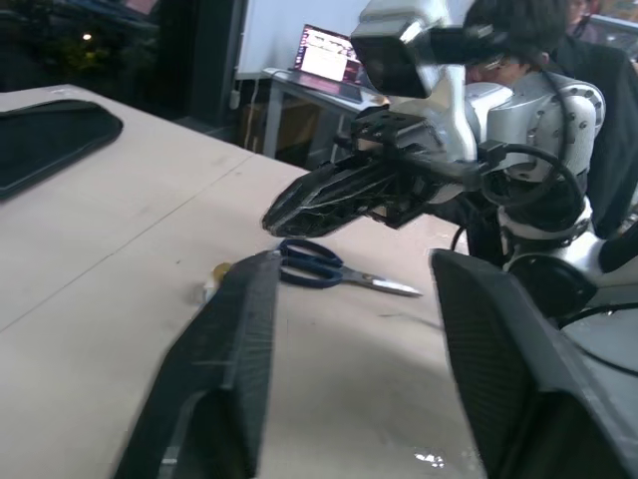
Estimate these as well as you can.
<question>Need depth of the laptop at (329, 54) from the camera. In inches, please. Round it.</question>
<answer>Around 62 in</answer>
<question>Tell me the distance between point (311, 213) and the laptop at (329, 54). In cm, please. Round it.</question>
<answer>Around 157 cm</answer>
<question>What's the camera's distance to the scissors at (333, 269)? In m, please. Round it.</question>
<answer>Around 0.44 m</answer>
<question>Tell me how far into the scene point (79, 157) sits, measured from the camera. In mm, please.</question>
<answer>Around 473 mm</answer>
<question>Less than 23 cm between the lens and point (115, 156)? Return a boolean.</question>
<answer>False</answer>
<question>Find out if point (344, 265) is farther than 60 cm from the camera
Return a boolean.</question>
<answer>False</answer>
